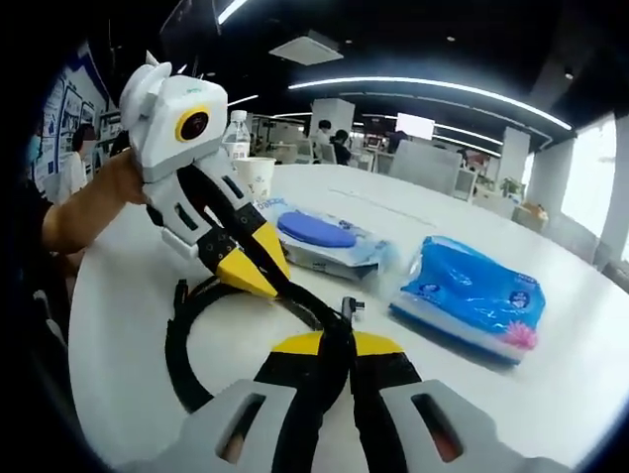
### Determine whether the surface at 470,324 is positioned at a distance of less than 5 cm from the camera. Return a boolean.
False

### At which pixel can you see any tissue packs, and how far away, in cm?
469,295, 13.2 cm

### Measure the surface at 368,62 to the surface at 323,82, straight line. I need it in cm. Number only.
140.4

